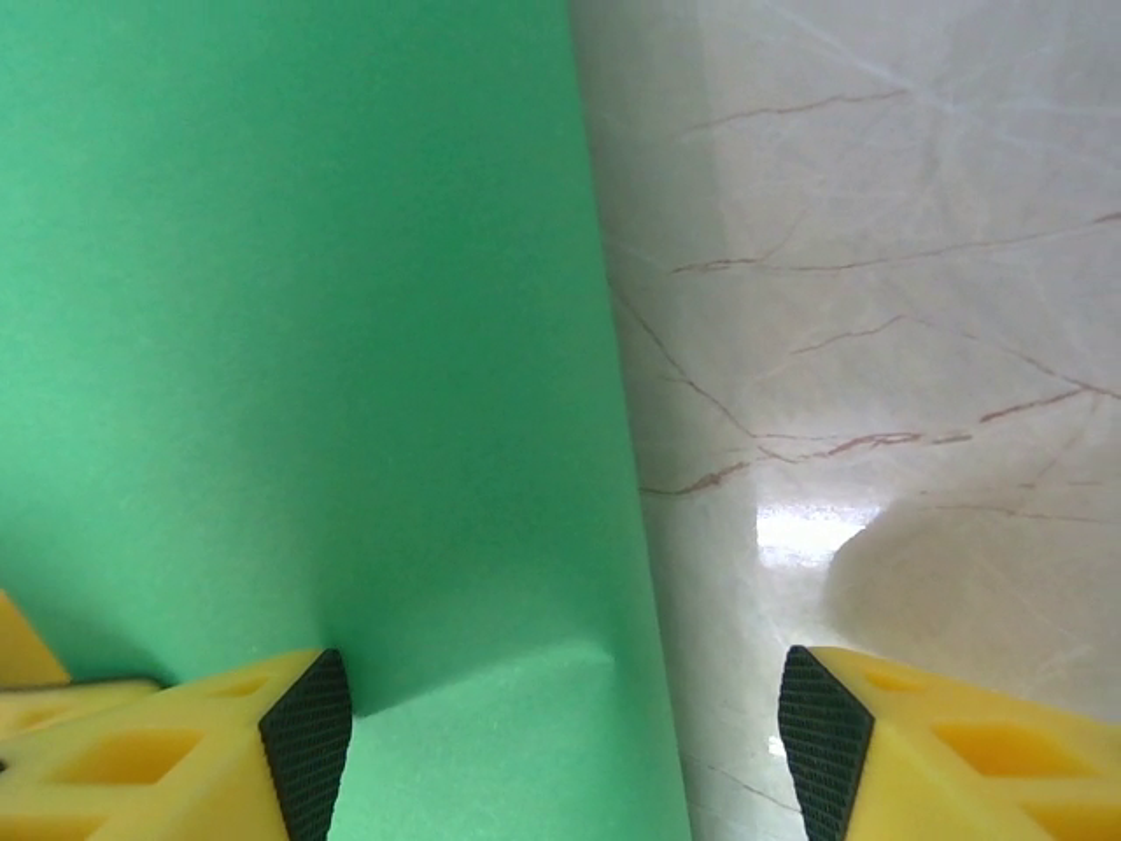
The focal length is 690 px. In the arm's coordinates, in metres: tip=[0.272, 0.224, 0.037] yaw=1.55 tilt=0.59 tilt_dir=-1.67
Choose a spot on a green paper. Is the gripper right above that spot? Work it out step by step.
Green paper: pixel (312, 395)
Going straight down, the gripper lands at: (593, 647)
Error right in the picture ≈ -0.037 m
Error up in the picture ≈ 0.036 m
Picture right, in the arm's axes = (cos(yaw), sin(yaw)) = (cos(1.55), sin(1.55)) = (0.021, 1.000)
Picture up, in the arm's axes = (-sin(yaw), cos(yaw)) = (-1.000, 0.021)
Move = error right * picture right + error up * picture up = -0.037 * (0.021, 1.000) + 0.036 * (-1.000, 0.021) = (-0.037, -0.036) m
Goal = tip + move = (0.272, 0.224) + (-0.037, -0.036) = (0.235, 0.188) m
Length of the move = sqrt((-0.037)^2 + (-0.036)^2) = 0.052 m
Lined up (within 0.02 m)? 0.052 >= 0.02, so no
